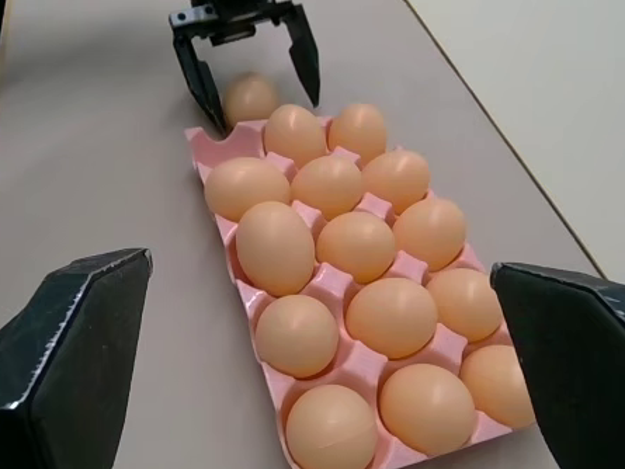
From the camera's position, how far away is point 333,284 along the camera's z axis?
0.282 metres

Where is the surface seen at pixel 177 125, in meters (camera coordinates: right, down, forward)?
(-0.097, -0.079, 0.395)

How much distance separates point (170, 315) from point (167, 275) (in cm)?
2.6

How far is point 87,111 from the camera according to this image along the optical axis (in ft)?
1.264

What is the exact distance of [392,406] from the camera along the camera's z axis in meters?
0.247

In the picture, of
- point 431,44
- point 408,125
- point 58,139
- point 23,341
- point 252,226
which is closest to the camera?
point 23,341

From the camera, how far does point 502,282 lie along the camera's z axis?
10.2cm

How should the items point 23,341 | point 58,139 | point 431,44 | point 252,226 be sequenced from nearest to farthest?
point 23,341 → point 252,226 → point 58,139 → point 431,44

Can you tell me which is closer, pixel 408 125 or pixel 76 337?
pixel 76 337

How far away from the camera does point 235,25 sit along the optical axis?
0.384 meters

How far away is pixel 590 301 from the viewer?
0.076m

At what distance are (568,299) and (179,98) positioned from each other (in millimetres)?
379

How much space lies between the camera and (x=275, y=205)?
0.288 metres

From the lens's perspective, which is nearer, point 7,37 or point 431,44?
point 7,37

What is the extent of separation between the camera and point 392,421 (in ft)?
0.801

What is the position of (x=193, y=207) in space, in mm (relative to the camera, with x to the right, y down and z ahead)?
(-75, -17, 346)

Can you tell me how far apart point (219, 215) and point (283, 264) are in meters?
0.052

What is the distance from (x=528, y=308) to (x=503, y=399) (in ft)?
0.601

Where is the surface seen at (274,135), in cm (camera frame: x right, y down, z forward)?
(-2.4, -6.3, 35.2)

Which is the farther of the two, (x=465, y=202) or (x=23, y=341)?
(x=465, y=202)

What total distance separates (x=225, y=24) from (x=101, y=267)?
1.100 feet

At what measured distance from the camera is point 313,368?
249mm
